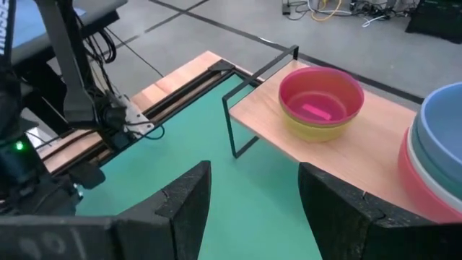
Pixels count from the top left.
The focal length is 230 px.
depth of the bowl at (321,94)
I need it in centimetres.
Estimated at 39.0 centimetres.
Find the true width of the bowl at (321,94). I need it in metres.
I'd say 0.120 metres.
